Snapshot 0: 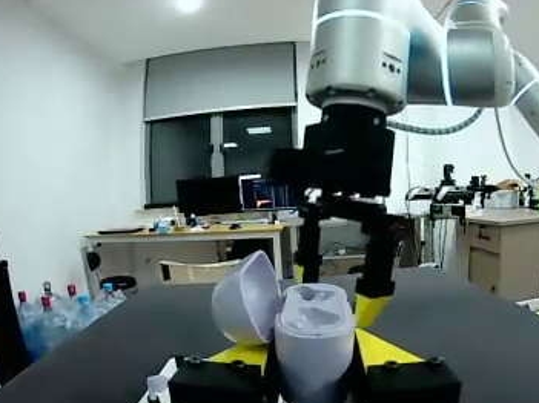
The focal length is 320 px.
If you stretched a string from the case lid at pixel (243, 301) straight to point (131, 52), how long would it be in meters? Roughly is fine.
3.4 m.
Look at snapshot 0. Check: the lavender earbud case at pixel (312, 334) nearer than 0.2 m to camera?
Yes.
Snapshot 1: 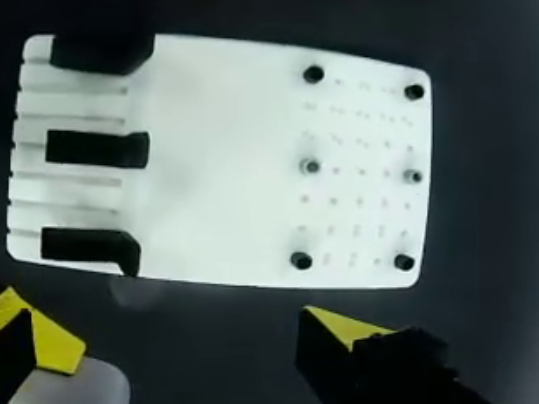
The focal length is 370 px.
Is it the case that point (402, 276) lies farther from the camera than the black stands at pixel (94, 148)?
Yes.
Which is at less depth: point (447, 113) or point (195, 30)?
Point (195, 30).
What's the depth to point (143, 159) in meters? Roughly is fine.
0.2 m.
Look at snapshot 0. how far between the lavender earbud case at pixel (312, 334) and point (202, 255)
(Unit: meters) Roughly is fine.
2.7 m.
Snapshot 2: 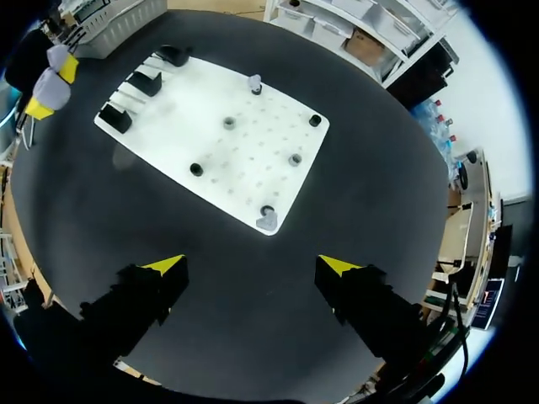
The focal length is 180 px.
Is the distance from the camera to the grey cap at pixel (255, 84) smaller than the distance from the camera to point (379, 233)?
Yes.
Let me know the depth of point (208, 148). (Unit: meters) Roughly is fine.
0.2 m.
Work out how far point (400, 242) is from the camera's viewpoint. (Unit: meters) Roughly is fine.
0.2 m.
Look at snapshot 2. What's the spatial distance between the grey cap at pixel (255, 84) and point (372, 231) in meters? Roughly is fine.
0.2 m.
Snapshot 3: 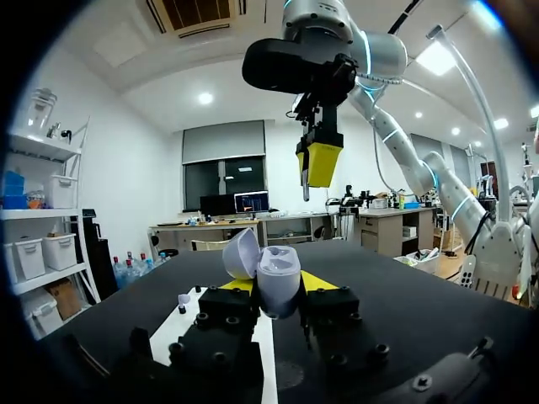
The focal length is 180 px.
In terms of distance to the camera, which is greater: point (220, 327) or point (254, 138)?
Point (254, 138).
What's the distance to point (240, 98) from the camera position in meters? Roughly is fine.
2.2 m.
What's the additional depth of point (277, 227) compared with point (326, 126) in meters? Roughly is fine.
2.5 m.
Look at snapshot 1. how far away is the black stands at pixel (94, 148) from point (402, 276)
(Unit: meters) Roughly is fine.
0.2 m.
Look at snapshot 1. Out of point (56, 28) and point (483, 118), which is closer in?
Point (56, 28).
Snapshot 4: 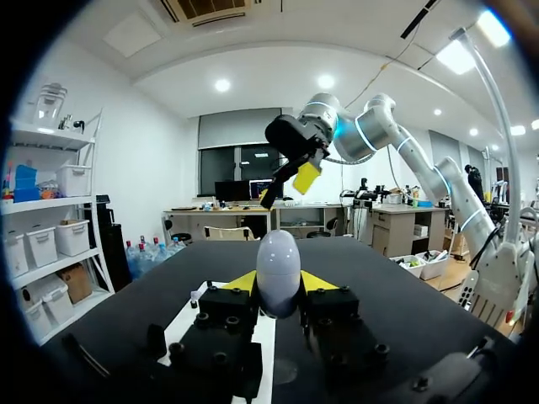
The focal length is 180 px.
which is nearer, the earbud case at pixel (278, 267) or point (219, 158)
The earbud case at pixel (278, 267).
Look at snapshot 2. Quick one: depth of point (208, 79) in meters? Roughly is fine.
0.2 m.
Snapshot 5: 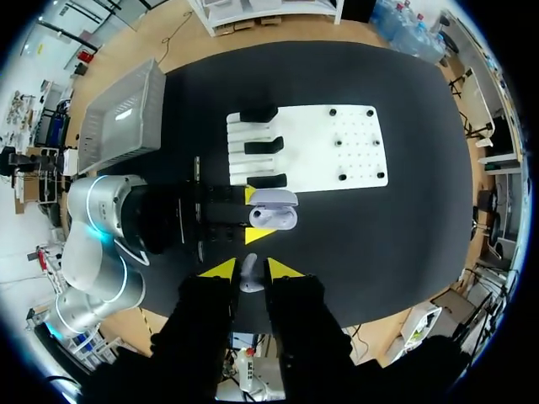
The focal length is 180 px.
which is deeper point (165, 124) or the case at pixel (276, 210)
Point (165, 124).
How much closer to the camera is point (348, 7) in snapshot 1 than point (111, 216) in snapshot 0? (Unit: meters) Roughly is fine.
2.6 m.
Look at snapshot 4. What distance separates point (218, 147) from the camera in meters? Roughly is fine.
2.9 m.
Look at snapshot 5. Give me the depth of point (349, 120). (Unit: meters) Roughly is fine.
0.3 m.
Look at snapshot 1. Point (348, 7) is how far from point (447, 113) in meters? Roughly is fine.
0.1 m.
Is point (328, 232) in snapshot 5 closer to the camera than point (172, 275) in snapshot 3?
Yes.
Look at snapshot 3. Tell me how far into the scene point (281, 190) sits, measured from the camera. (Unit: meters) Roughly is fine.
2.8 m.
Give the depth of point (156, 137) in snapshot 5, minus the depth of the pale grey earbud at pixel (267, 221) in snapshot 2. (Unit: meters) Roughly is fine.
0.2 m.
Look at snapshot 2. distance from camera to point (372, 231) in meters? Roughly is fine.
0.2 m.
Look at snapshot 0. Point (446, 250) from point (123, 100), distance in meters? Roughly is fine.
3.3 m.
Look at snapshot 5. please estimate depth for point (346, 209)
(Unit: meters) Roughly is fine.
0.3 m.
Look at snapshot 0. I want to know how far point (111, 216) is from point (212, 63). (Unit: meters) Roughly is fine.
1.8 m.
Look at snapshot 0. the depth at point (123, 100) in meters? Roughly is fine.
3.0 m.
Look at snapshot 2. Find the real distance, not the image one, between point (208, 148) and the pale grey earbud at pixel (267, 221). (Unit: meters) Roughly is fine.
0.1 m.
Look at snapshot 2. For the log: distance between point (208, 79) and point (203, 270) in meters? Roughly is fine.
0.2 m.
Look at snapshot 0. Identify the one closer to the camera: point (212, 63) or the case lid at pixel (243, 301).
The case lid at pixel (243, 301).
